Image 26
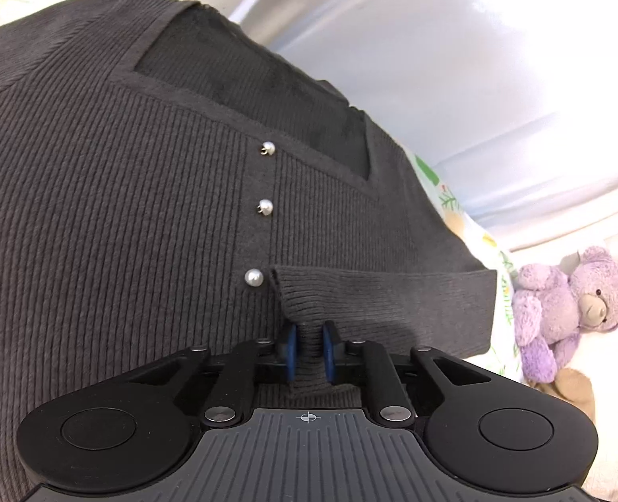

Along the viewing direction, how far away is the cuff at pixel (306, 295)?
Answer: The cuff at pixel (306, 295) is at a depth of 16.5 centimeters.
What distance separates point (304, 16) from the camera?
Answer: Point (304, 16) is at a depth of 25.7 centimeters.
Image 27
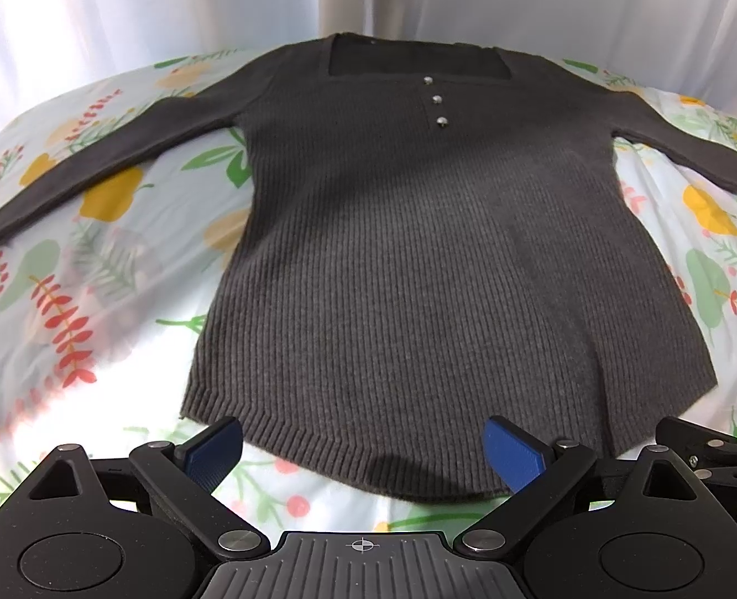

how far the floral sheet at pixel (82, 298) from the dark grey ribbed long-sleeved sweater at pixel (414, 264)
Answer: From the floral sheet at pixel (82, 298) to the dark grey ribbed long-sleeved sweater at pixel (414, 264) it is 25.3 centimeters.
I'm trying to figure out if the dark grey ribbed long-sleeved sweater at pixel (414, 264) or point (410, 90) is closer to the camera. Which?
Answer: Of the dark grey ribbed long-sleeved sweater at pixel (414, 264) and point (410, 90), the lower depth value goes to the dark grey ribbed long-sleeved sweater at pixel (414, 264).
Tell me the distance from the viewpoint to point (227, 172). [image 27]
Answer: Point (227, 172) is at a depth of 34.0 centimeters.
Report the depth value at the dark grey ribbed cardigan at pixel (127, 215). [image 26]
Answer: The z-distance from the camera to the dark grey ribbed cardigan at pixel (127, 215) is 12.3 centimeters.
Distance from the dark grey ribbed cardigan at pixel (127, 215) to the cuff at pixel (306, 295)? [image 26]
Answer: The segment joining the cuff at pixel (306, 295) and the dark grey ribbed cardigan at pixel (127, 215) has a length of 10.4 centimeters.
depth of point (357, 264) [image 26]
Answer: Relative to the camera, point (357, 264) sits at a depth of 21.9 centimeters.
